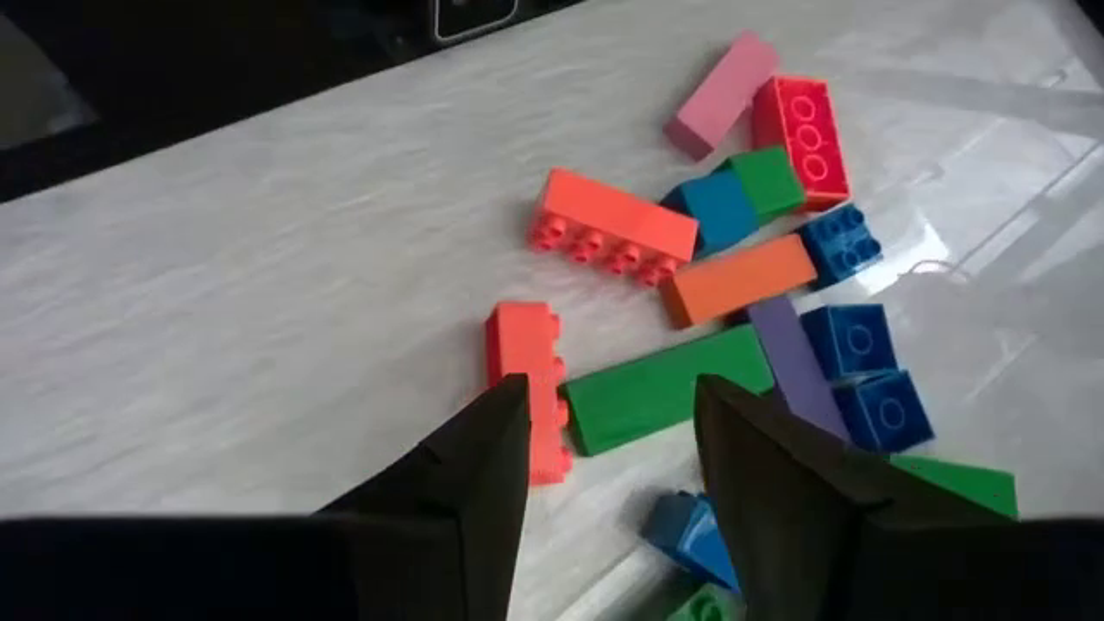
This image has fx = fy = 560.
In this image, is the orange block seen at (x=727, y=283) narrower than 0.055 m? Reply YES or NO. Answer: YES
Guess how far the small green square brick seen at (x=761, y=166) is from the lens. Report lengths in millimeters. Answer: 251 mm
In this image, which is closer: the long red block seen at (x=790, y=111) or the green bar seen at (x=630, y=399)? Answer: the green bar
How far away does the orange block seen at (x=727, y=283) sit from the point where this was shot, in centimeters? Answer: 24.9 cm
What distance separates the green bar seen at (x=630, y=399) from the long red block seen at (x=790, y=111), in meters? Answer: 0.173 m
